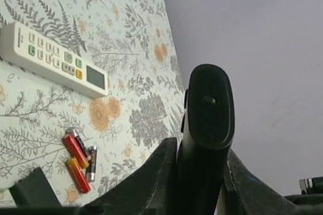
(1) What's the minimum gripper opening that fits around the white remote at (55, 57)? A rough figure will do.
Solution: About 4 centimeters
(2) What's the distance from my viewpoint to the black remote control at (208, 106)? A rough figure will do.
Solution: About 10 centimeters
